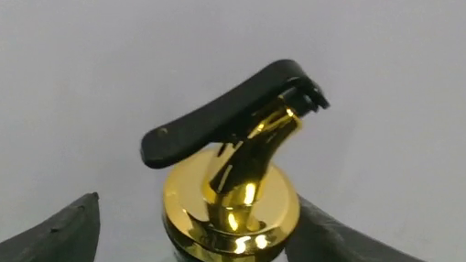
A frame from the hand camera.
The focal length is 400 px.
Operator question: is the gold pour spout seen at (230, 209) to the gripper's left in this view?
No.
